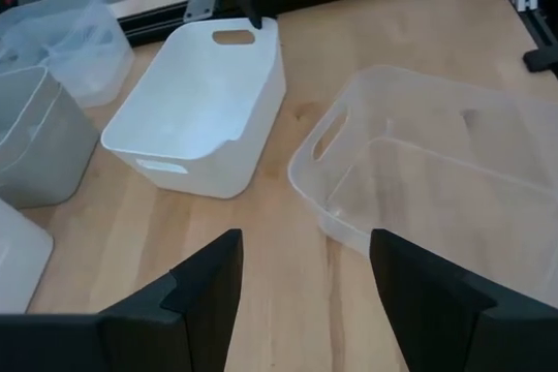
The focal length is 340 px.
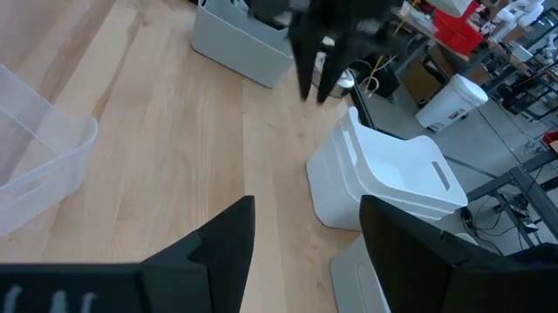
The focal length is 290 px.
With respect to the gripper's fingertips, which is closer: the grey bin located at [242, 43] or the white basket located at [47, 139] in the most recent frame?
the white basket
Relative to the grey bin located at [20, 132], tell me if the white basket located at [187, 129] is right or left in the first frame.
right
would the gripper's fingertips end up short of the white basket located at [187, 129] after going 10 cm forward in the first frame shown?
yes
